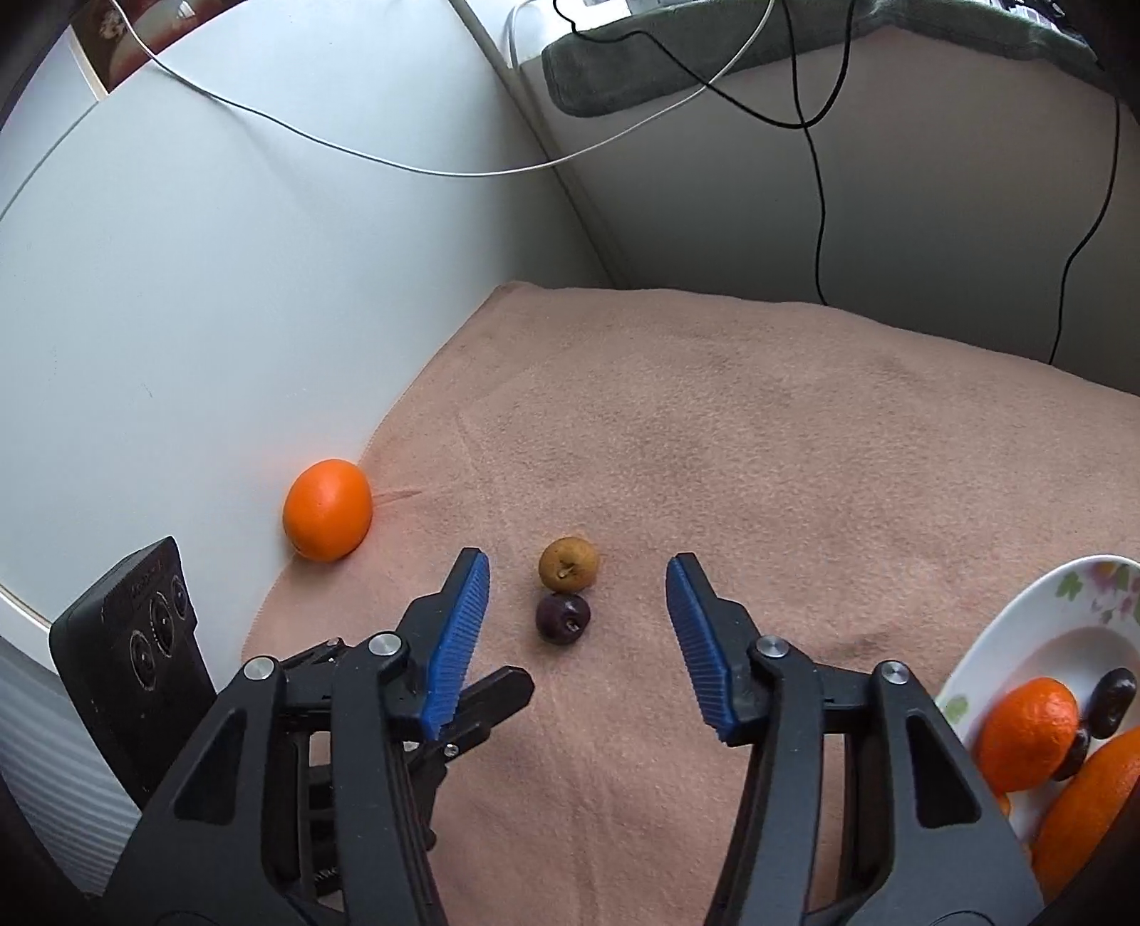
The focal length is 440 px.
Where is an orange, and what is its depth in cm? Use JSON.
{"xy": [326, 516], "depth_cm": 25.9}
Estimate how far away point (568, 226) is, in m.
0.445
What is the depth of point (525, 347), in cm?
32.4
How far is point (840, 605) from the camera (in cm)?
14.1
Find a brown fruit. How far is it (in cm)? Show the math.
Position in the image: (568, 564)
Endpoints: (539, 564), (598, 564)
Apparent span = 598 - 539 = 59 px
Actual span ≈ 2.6 cm
Distance from the camera = focal length * actual span / apparent span = 440 * 2.6 / 59 = 19.4 cm
